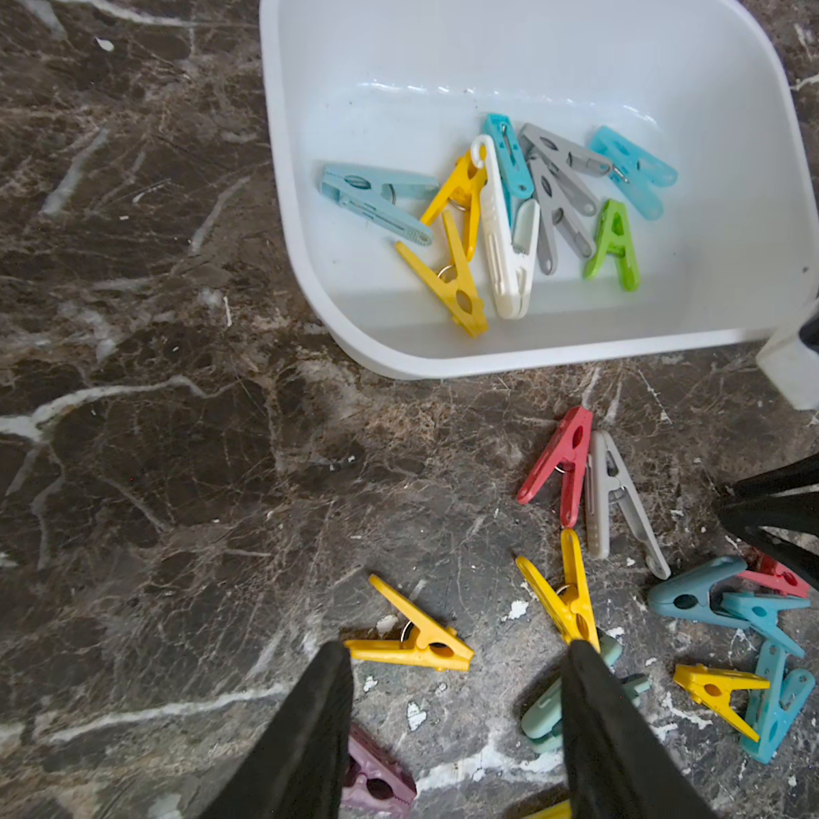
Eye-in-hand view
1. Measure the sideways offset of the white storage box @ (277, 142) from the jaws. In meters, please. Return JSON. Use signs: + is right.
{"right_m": -0.057}
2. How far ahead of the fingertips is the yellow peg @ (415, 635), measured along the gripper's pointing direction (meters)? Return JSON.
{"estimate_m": 0.072}
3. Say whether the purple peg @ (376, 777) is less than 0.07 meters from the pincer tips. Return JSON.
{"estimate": false}
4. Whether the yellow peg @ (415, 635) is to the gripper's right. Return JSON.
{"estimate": false}
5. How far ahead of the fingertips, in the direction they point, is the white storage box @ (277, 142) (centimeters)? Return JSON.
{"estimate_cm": 10.5}
